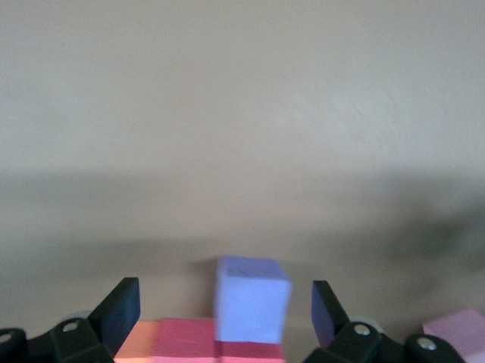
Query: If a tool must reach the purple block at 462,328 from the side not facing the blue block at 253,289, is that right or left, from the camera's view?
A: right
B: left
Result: A
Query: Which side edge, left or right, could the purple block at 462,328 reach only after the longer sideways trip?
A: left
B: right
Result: A
